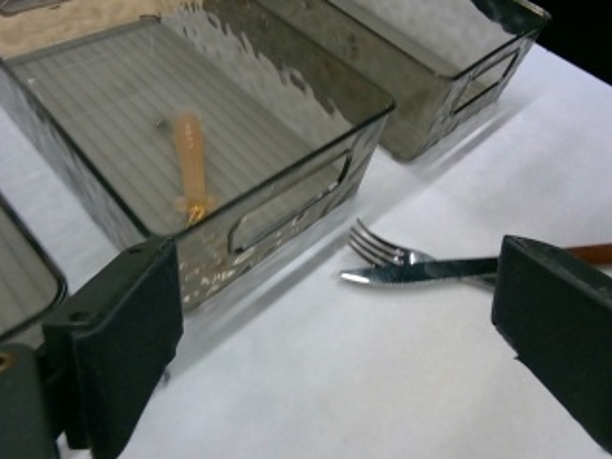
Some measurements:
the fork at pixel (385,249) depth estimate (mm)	262
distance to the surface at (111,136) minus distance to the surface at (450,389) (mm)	62
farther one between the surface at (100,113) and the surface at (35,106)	surface at (100,113)
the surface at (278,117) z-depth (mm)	315
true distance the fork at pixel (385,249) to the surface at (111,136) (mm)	198
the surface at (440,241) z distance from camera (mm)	276
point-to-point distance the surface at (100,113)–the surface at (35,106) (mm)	105
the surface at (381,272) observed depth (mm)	247
